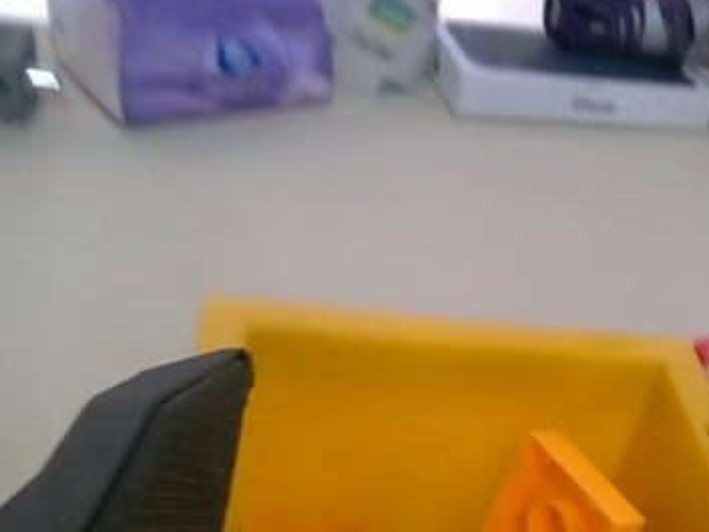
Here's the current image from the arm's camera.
* **nearer the camera, the spot at x=187, y=370 or the spot at x=364, y=358:** the spot at x=187, y=370
* **the spot at x=225, y=480 distance from lens:** 3.7 inches
* **estimated depth of the spot at x=330, y=358:** 7.2 inches
* **closer to viewer the spot at x=557, y=390 vs the spot at x=699, y=127:** the spot at x=557, y=390
